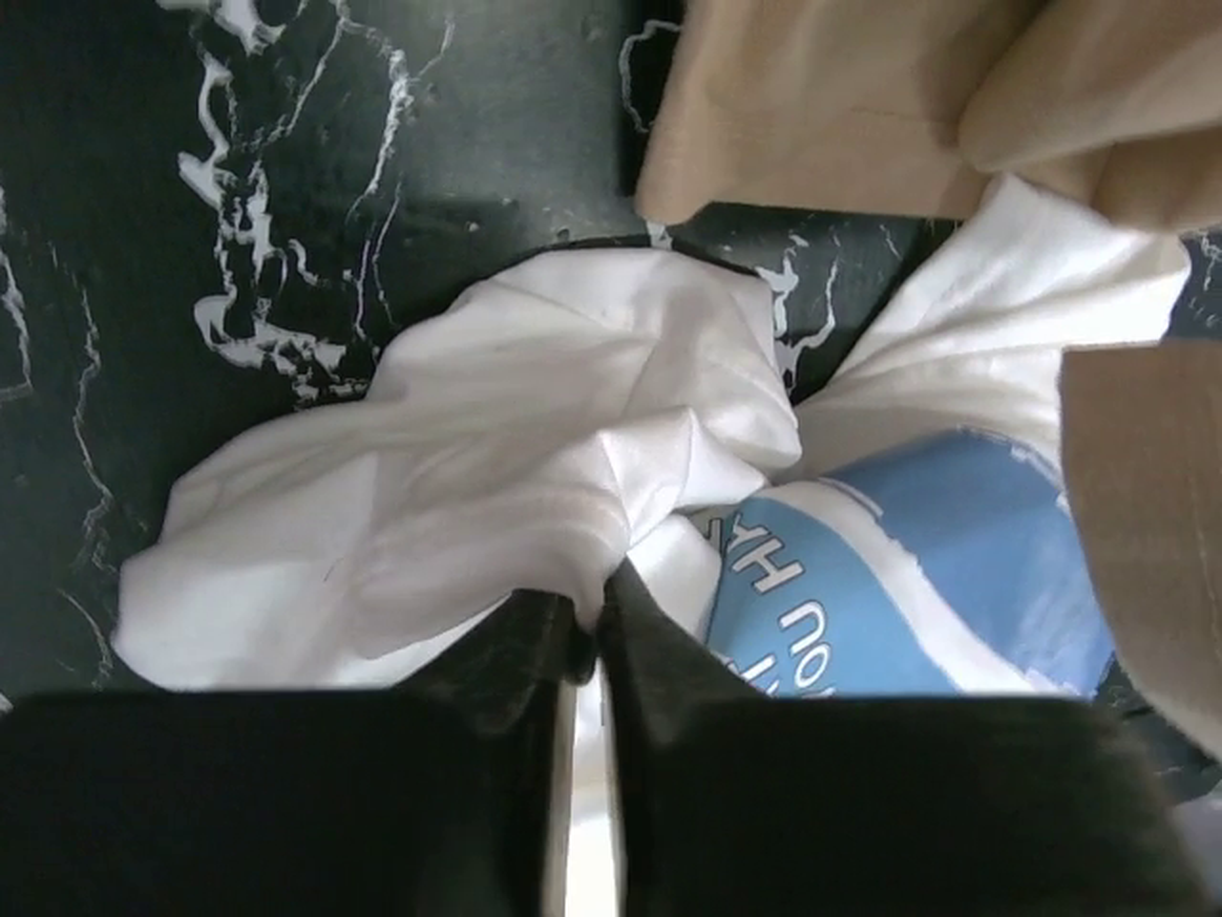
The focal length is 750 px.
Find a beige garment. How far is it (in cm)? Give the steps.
Pixel: (1138, 405)
Endpoints: (1141, 348), (1141, 692)
Size in pixels = 692 − 348 = 344 px
Real size ≈ 5.0 cm
Depth = focal length × real size / size in pixels = 750 × 5.0 / 344 = 10.9 cm
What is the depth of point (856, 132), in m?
0.178
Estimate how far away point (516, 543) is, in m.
0.127
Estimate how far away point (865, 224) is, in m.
0.197
